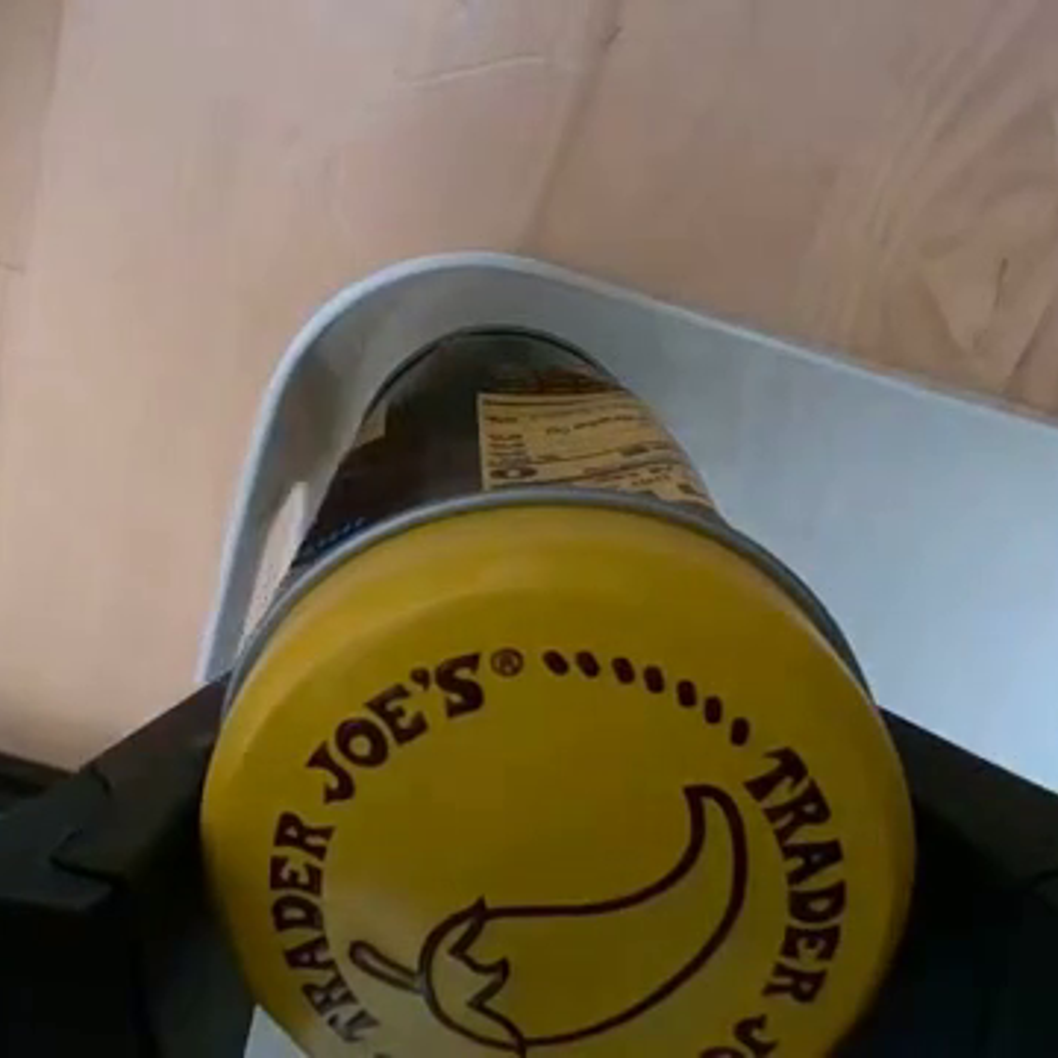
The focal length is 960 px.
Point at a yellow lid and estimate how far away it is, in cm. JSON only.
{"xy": [556, 818], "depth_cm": 6.1}
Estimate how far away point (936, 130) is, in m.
0.165
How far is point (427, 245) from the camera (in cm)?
17.7
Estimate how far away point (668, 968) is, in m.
0.064
